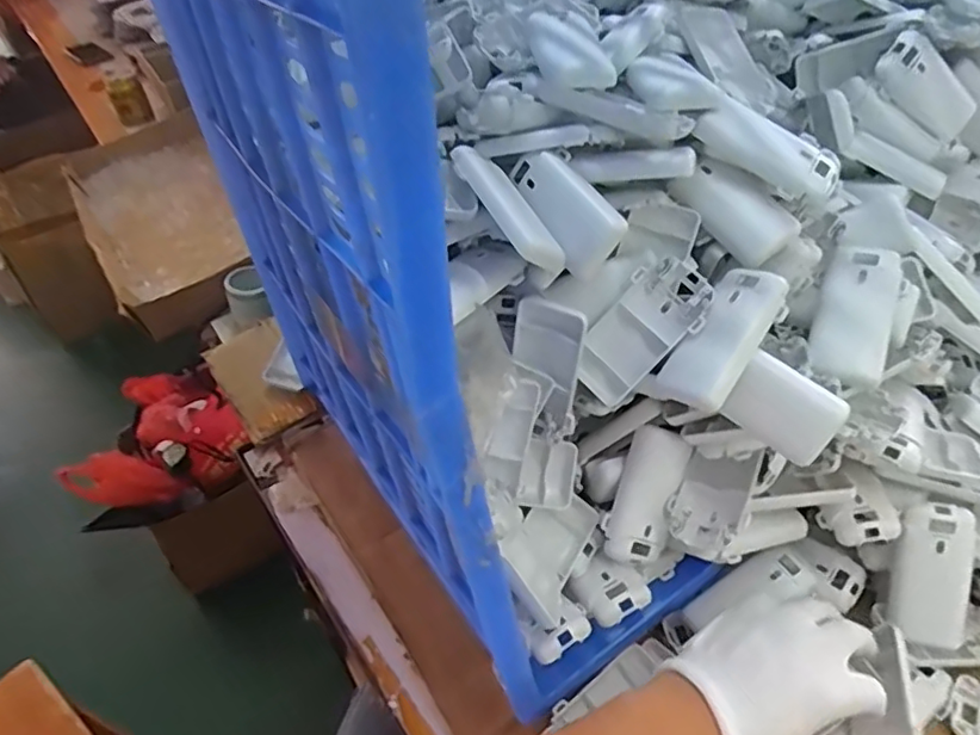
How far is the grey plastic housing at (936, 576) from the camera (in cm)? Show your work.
Endpoints: (941, 503), (922, 645)
Actual span ≈ 9.7 cm
Span in pixels = √((941 − 922)² + (645 − 503)²) = 143 px
Focal length ≈ 670 px
Distance = focal length × actual span / span in pixels = 670 × 9.7 / 143 = 45.4 cm
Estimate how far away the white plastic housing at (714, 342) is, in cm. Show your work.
Endpoints: (765, 271), (680, 403)
Actual span ≈ 9.5 cm
Span in pixels = √((765 − 680)² + (403 − 271)²) = 157 px
Distance = focal length × actual span / span in pixels = 670 × 9.5 / 157 = 40.5 cm
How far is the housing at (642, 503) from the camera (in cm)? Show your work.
Endpoints: (664, 428), (626, 562)
Actual span ≈ 9.7 cm
Span in pixels = √((664 − 626)² + (562 − 428)²) = 139 px
Distance = focal length × actual span / span in pixels = 670 × 9.7 / 139 = 46.8 cm
